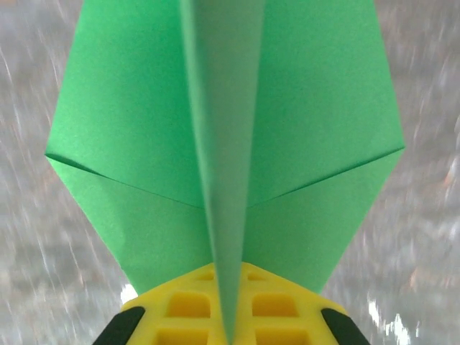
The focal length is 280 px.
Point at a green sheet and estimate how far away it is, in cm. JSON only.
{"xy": [272, 109], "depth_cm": 10.6}
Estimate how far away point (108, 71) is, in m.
0.106
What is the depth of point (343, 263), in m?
0.145
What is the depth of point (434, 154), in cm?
13.2
